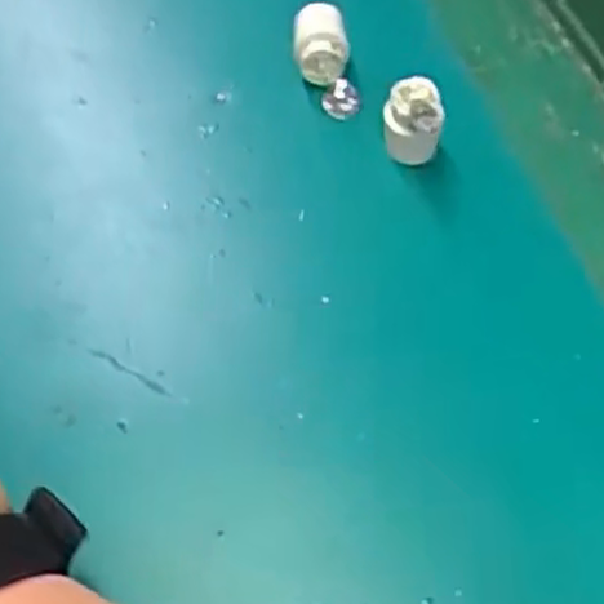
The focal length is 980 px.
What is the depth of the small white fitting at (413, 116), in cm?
36.9
